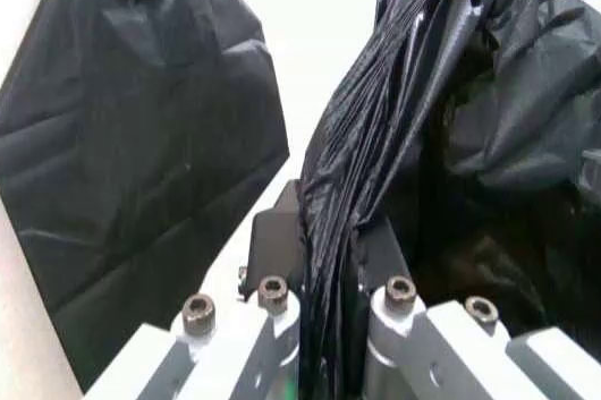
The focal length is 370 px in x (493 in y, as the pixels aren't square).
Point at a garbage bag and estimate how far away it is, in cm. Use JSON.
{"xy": [134, 139], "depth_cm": 35.0}
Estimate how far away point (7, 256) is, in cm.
30.9
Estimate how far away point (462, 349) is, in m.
0.067
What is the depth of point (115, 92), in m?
0.333
